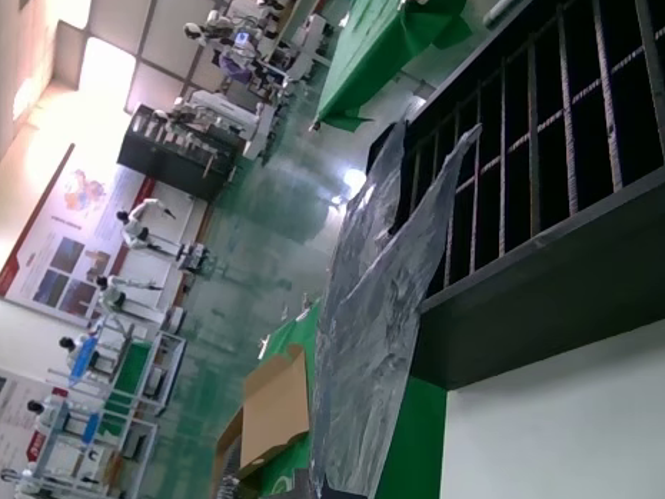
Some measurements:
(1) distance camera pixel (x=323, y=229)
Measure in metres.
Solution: The depth is 3.85 m.
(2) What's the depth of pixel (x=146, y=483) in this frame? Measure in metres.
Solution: It's 5.68 m away.
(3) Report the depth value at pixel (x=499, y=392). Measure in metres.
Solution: Roughly 0.63 m from the viewpoint.
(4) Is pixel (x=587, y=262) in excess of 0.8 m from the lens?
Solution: Nope
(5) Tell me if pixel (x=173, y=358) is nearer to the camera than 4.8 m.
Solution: Nope
